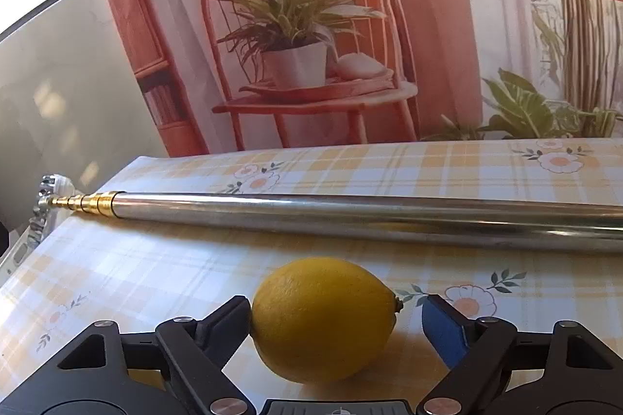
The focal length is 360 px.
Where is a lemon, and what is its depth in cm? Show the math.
Position in the image: (324, 319)
Edge pixels: (254, 294), (384, 348)
Size in the image = √((384 − 254)² + (348 − 294)²) = 141 px
True size ≈ 5.6 cm
Distance = focal length × true size ÷ size in the image = 360 × 5.6 ÷ 141 = 14.3 cm
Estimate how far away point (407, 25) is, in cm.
51.3
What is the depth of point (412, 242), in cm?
20.8
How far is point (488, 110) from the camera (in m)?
0.545
